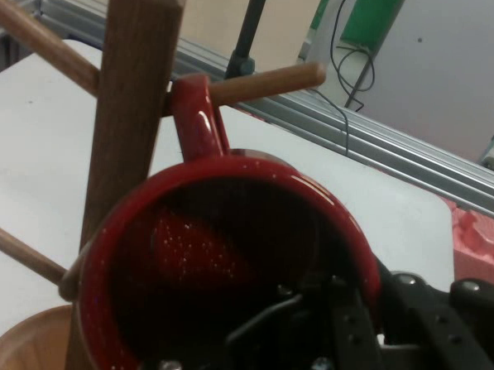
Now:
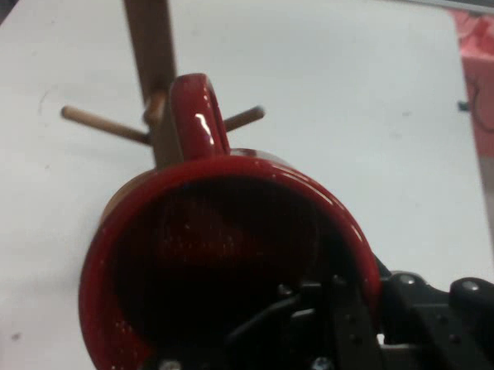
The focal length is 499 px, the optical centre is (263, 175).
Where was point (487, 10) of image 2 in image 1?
[479, 208]
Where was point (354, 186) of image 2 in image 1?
out of view
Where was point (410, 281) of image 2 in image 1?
on the gripper
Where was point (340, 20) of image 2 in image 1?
[336, 181]
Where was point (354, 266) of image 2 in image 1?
on the gripper
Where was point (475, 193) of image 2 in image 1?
out of view
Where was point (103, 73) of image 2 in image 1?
[66, 171]
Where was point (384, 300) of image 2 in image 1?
on the gripper
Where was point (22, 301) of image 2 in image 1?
out of view
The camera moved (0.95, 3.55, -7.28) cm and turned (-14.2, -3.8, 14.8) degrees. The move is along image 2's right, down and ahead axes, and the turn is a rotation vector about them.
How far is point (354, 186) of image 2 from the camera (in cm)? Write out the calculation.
Same point in image 1: out of view, so can't triangulate
Estimated depth ~ 51.2 cm
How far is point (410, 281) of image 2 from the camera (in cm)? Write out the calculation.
Same point in image 1: it moves with the camera, so can't triangulate
Estimated depth ~ 14.3 cm
